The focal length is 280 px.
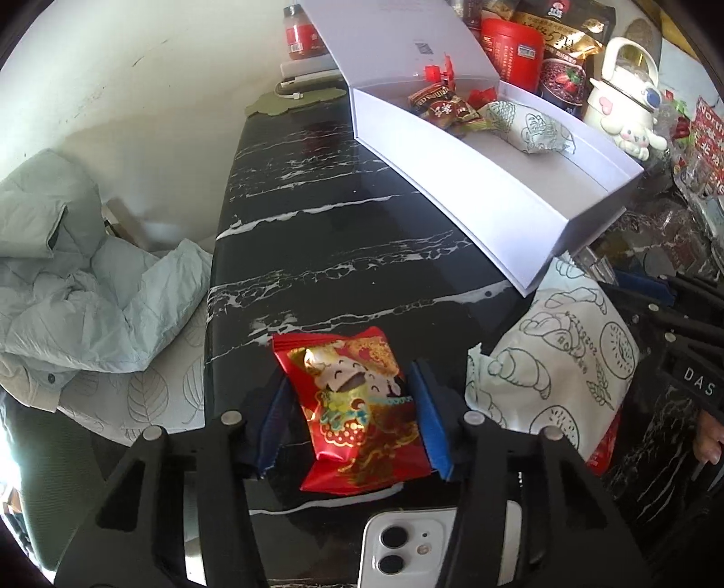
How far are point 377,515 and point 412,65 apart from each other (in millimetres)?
363

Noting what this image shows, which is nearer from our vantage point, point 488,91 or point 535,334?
point 535,334

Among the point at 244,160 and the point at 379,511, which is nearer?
the point at 379,511

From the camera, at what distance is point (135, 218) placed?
21.50 inches

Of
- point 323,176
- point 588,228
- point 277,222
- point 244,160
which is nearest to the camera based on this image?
point 588,228

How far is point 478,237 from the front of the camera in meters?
0.163

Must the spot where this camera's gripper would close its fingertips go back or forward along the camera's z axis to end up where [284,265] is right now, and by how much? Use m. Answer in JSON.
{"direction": "forward", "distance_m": 0.041}

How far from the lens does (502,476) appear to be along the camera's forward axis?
0.163ft

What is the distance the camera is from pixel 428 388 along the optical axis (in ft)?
0.295

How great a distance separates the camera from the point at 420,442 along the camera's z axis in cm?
9.4

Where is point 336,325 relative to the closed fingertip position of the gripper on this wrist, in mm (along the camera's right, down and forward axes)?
(-9, -16, 15)

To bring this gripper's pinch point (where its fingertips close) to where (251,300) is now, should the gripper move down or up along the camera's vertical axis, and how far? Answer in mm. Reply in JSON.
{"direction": "up", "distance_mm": 28}

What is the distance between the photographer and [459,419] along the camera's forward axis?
0.074 metres

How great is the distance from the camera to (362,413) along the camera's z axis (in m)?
0.089

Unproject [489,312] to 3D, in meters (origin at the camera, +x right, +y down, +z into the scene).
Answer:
(0.076, 0.012, 0.141)

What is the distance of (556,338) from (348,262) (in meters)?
0.122

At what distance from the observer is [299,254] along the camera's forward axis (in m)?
0.176

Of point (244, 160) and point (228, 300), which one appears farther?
point (244, 160)

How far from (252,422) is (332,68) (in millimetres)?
511

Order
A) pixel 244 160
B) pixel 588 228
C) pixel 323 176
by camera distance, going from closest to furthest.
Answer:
1. pixel 588 228
2. pixel 323 176
3. pixel 244 160

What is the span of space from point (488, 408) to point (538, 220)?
0.091 metres

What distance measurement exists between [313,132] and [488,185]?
22.7 cm

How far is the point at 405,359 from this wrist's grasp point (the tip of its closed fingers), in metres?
0.026

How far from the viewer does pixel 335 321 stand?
14.7cm

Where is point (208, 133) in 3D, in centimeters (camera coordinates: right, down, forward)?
(-29.9, -32.4, 45.2)

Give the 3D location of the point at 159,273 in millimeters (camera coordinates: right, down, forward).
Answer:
(-390, -33, 461)

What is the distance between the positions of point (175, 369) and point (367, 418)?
48.2 centimetres
